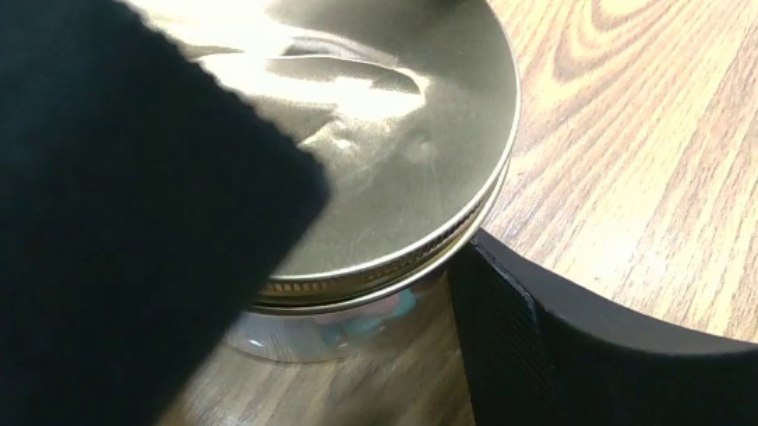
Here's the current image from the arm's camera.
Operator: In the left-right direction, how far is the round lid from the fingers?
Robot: Right: 11 millimeters
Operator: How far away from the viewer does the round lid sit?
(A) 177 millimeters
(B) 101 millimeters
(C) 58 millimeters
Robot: B
